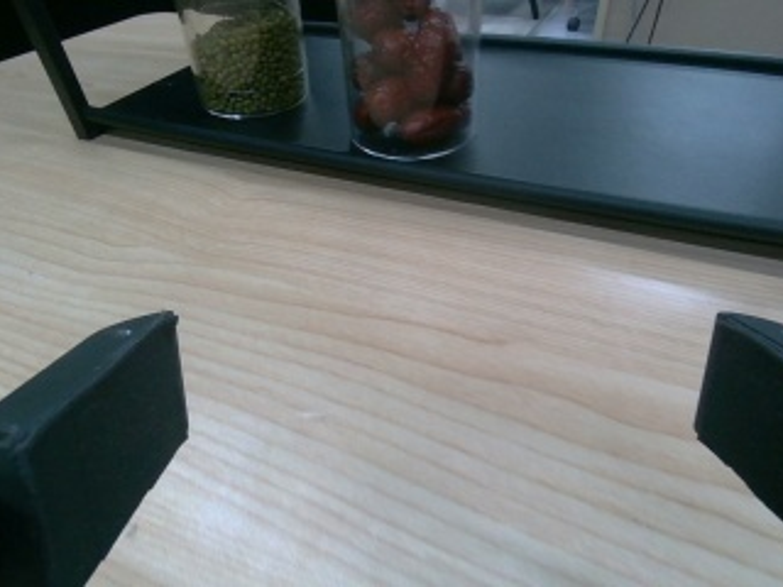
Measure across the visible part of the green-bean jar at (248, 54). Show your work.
Actual size ≈ 5.9 cm
Endpoints: (191, 61), (301, 48)
Size in the image = √((301 − 191)² + (61 − 48)²) = 111 px
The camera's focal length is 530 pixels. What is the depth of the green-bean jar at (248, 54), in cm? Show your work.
Distance from the camera = focal length × actual size ÷ size in the image = 530 × 5.9 ÷ 111 = 28.2 cm
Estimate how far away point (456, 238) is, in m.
0.217
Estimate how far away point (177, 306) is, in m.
0.192
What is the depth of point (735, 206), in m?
0.209
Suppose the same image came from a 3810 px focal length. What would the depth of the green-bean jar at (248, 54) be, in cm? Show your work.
Distance from the camera = focal length × actual size ÷ size in the image = 3810 × 5.9 ÷ 111 = 202.5 cm
